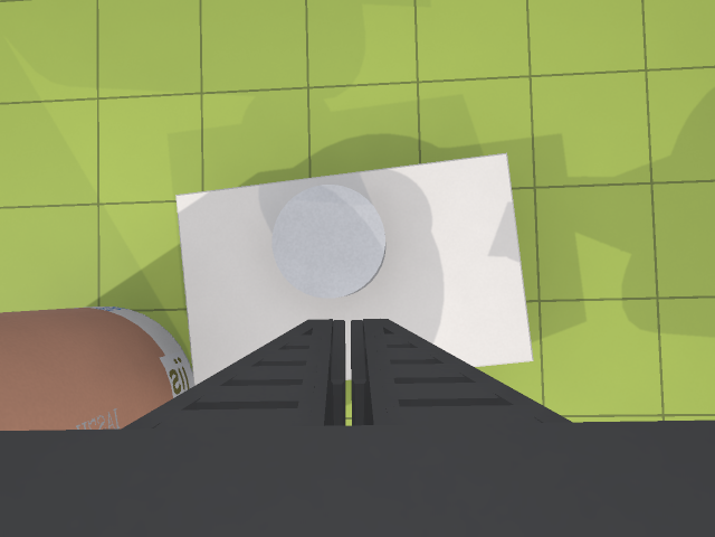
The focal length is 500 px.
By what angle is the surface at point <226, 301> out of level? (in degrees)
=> 0
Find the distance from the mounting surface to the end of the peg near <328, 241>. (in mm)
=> 15
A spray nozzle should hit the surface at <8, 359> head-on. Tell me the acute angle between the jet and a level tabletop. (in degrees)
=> 0
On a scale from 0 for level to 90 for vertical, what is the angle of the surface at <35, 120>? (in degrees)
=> 0
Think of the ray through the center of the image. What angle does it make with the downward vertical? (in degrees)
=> 4
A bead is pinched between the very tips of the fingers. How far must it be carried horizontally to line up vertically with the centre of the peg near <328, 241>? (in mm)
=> 24
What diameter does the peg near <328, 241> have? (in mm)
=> 31
